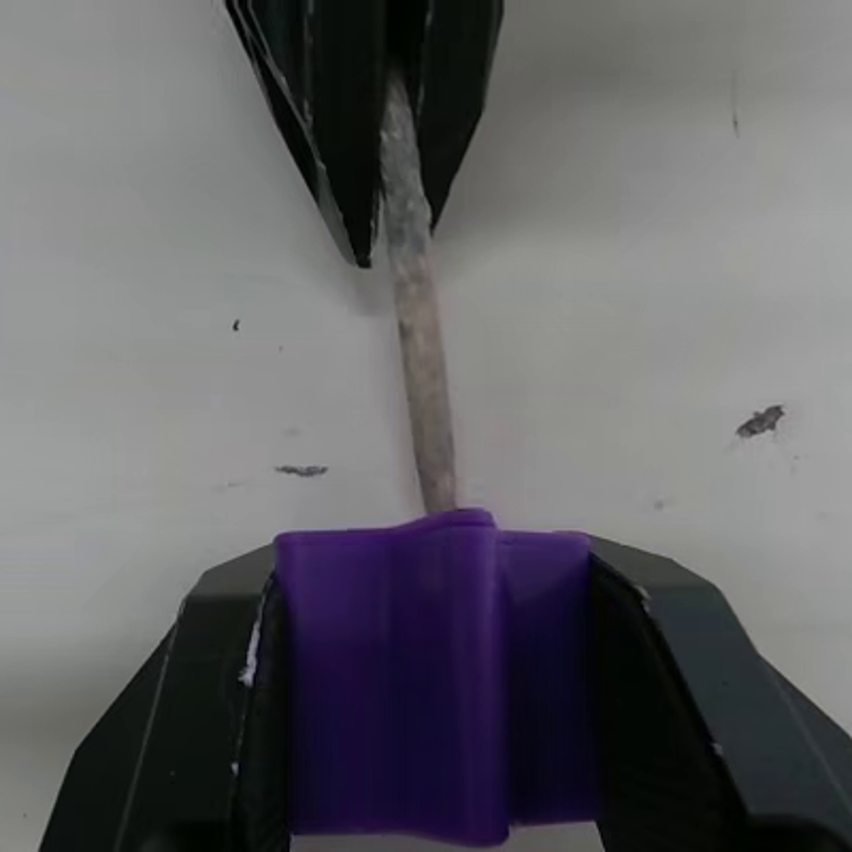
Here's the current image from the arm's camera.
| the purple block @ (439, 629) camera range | 76 millimetres |
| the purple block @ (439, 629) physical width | 29 millimetres |
